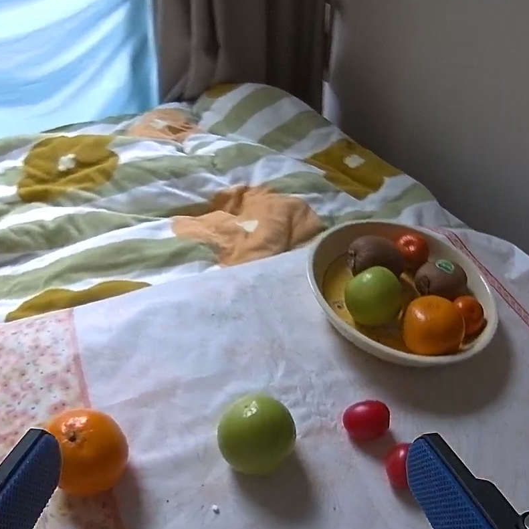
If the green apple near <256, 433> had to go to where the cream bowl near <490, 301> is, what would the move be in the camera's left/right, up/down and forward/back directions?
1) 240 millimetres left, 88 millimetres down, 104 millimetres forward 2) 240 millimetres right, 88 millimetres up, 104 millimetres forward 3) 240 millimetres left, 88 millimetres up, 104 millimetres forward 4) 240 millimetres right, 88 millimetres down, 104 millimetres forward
2) 240 millimetres right, 88 millimetres up, 104 millimetres forward
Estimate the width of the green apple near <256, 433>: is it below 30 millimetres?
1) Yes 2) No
2) No
